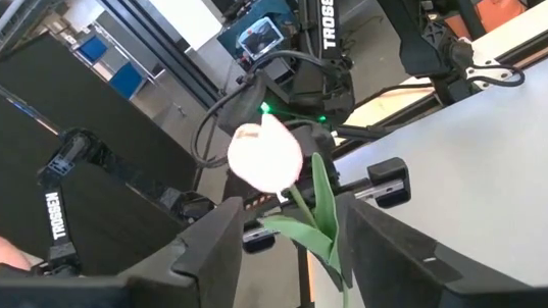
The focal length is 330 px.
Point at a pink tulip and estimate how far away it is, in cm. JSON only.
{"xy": [265, 155], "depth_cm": 16.5}
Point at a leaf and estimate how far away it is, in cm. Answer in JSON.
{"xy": [299, 232], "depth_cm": 21.4}
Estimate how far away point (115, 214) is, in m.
2.295
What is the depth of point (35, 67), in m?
2.282
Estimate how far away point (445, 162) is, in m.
0.543
